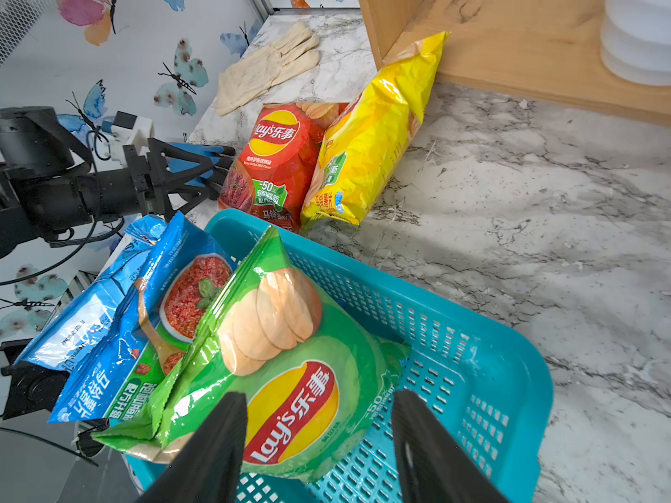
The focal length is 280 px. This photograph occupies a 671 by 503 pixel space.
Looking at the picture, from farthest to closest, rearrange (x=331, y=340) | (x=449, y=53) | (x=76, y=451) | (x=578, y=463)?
1. (x=76, y=451)
2. (x=449, y=53)
3. (x=578, y=463)
4. (x=331, y=340)

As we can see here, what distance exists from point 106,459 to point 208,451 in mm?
504

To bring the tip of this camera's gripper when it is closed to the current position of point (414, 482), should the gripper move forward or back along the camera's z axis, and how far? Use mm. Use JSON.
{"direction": "back", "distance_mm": 27}

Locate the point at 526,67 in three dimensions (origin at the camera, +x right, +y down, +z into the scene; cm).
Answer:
(18.5, -16.8, 29.2)

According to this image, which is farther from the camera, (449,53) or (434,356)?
(449,53)

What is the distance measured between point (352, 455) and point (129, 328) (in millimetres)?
241

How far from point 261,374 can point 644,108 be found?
34.8cm

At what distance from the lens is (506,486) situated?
17.4 cm

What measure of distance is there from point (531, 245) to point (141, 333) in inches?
14.17

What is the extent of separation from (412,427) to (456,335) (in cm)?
17.2

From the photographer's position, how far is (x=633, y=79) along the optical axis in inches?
9.84

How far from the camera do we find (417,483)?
67 mm

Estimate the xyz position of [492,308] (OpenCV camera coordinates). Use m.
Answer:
(0.157, 0.054, 0.301)

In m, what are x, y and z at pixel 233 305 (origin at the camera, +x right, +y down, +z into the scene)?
(-0.062, 0.030, 0.164)

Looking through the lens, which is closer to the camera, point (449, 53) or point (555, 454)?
point (555, 454)

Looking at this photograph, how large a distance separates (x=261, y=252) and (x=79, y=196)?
0.271 m

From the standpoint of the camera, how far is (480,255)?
32.0cm

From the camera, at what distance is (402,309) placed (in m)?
0.248

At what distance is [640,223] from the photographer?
0.285m

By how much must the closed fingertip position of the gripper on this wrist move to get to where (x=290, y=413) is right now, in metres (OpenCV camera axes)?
(-0.023, 0.053, 0.094)

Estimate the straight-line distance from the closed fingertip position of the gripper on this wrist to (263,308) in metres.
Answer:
0.079

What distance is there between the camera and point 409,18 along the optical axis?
0.365 meters

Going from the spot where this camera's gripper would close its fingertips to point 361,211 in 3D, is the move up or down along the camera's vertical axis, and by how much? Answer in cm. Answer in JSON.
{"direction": "up", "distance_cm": 8.4}

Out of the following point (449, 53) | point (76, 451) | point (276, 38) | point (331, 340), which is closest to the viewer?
point (331, 340)

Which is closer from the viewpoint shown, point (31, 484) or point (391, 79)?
point (391, 79)

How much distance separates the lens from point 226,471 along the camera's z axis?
0.079 meters

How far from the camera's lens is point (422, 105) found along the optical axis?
293 mm
